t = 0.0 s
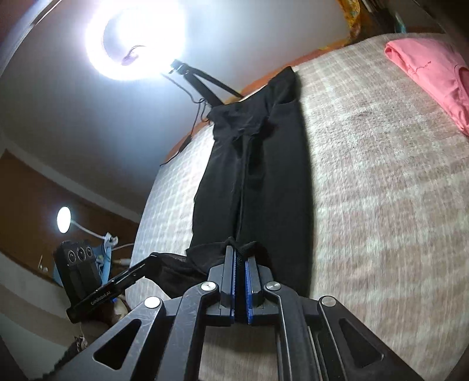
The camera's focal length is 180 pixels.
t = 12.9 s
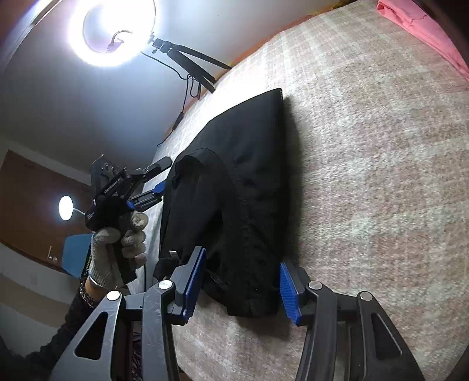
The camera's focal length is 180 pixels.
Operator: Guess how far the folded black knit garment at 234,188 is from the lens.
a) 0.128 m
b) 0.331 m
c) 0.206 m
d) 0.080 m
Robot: a
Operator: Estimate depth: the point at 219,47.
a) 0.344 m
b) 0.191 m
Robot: a
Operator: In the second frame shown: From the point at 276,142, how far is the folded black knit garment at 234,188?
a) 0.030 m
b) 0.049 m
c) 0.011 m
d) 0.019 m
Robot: b
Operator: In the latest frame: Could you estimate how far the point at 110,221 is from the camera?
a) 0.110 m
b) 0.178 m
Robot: b
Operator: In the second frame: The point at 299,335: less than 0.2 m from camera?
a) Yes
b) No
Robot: a
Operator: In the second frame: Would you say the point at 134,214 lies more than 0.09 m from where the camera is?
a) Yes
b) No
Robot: a
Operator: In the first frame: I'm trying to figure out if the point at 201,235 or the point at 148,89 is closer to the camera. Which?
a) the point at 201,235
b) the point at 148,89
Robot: a
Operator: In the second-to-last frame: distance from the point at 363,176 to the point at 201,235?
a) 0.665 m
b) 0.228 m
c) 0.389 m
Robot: b
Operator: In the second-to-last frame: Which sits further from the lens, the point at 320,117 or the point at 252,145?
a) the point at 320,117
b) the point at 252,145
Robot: b
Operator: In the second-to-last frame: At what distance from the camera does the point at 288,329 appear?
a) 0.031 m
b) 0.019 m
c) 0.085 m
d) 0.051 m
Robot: d
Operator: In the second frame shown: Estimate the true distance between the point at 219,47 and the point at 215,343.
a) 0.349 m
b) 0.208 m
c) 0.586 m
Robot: c
